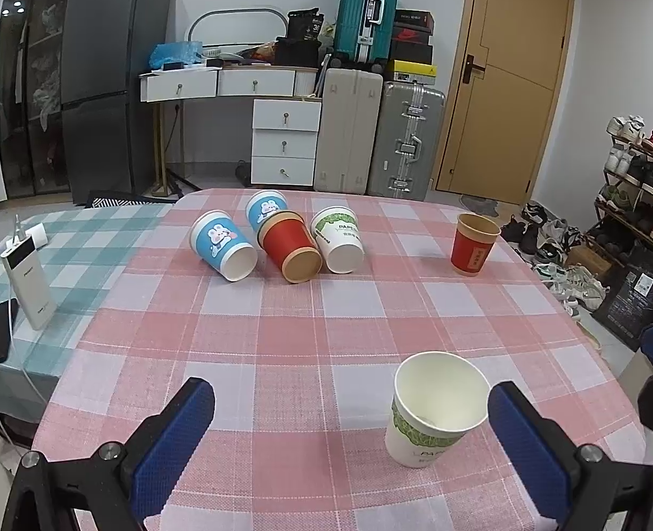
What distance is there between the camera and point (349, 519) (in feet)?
0.711

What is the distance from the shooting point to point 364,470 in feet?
0.852

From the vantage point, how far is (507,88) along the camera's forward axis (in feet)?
8.009

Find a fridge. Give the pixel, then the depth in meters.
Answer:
[108, 84], 1.566 meters

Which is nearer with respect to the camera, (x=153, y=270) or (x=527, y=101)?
(x=153, y=270)

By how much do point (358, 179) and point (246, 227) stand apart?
65.65 inches

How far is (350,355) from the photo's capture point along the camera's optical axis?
385mm

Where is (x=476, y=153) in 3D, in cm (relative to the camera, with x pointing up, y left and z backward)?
(110.6, -141.5, -281.5)

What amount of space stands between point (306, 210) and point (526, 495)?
662mm

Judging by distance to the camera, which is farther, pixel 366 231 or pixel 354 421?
pixel 366 231

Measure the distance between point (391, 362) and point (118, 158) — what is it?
229.4 cm

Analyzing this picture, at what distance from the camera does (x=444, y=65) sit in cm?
236.3

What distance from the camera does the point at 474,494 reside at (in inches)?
9.20

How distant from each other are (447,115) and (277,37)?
5.376 feet

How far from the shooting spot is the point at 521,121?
8.593 ft

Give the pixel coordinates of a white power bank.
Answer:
(30, 287)

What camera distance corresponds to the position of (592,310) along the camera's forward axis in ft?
4.866

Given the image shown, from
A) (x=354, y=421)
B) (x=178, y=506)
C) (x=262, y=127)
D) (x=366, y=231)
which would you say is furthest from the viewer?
(x=262, y=127)

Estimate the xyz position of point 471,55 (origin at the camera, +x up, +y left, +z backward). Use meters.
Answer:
(1.903, -1.235, -2.298)

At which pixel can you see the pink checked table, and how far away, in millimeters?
(306,335), 406 millimeters

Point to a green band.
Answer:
(417, 435)

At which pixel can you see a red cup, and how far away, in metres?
(473, 244), 0.537 metres
